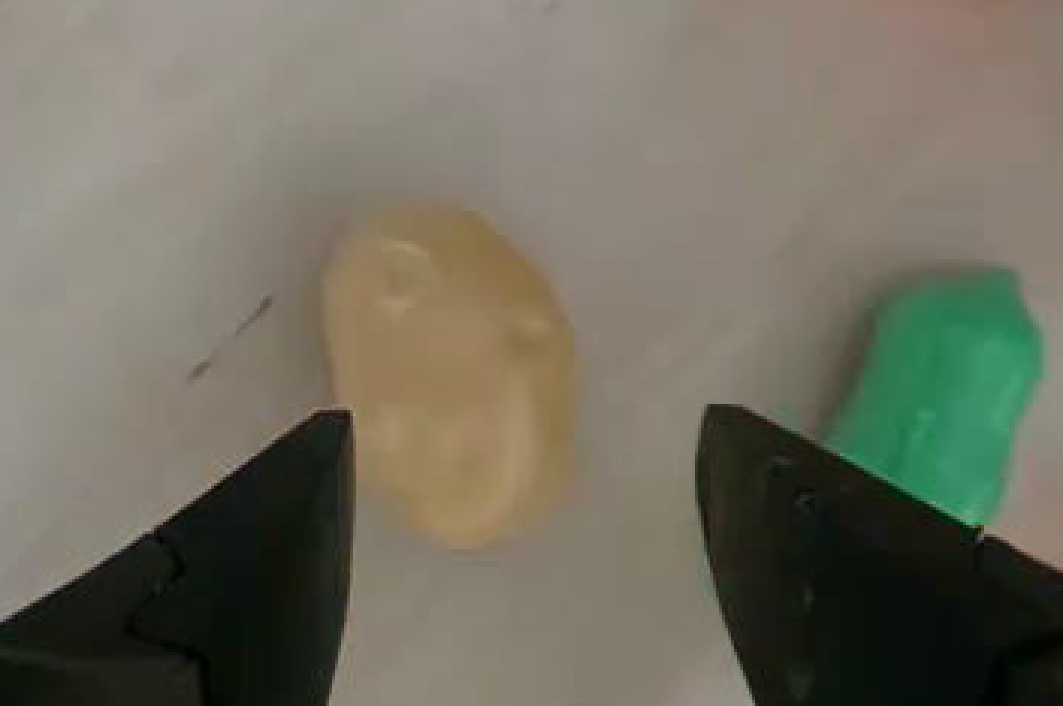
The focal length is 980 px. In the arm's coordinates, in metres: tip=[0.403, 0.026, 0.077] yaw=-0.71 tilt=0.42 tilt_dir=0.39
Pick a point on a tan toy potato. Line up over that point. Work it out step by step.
Tan toy potato: at (448, 330)
Where the gripper would land: (421, 407)
Offset right in the picture ≈ 0.004 m
Offset up in the picture ≈ 0.012 m
Picture right, in the arm's axes = (cos(yaw), sin(yaw)) = (cos(-0.71), sin(-0.71)) = (0.758, -0.652)
Picture up, in the arm's axes = (-sin(yaw), cos(yaw)) = (0.652, 0.758)
Move = offset right × picture right + offset up × picture up = 0.004 × (0.758, -0.652) + 0.012 × (0.652, 0.758) = (0.011, 0.006) m
New position = tip + move = (0.403, 0.026) + (0.011, 0.006) = (0.414, 0.032) m
Distance to move = √(0.011² + 0.006²) = 0.013 m
Lined up to begin with (within 0.02 m)? 0.013 < 0.02, so yes
